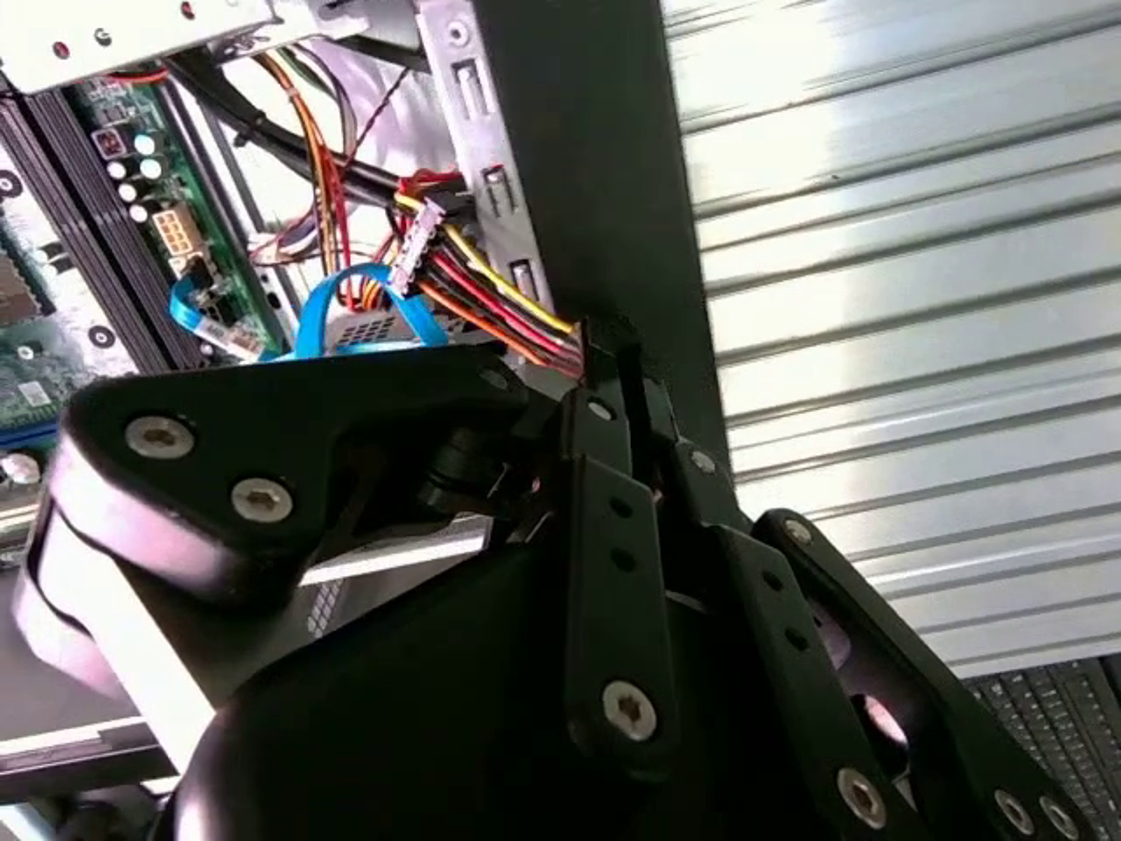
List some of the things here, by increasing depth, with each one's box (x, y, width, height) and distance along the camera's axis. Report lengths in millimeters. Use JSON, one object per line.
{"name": "multicolored wire bundle", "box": [252, 54, 330, 323], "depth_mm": 166}
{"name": "blue flat cable", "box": [293, 263, 155, 96], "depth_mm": 170}
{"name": "blue flat cable", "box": [168, 279, 107, 82], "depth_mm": 281}
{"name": "green circuit board", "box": [74, 79, 210, 273], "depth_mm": 285}
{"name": "green circuit board", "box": [0, 149, 135, 293], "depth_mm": 337}

